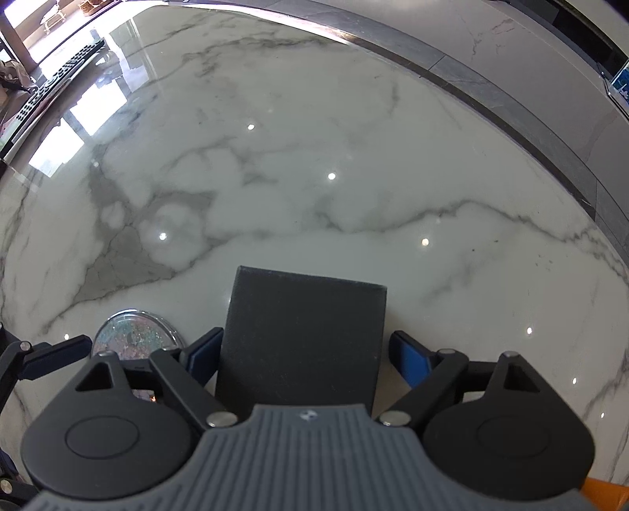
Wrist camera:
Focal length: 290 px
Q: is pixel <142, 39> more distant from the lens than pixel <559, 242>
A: Yep
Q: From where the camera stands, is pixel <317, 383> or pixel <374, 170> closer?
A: Pixel <317, 383>
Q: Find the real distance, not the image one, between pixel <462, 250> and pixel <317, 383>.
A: Approx. 13.0 centimetres
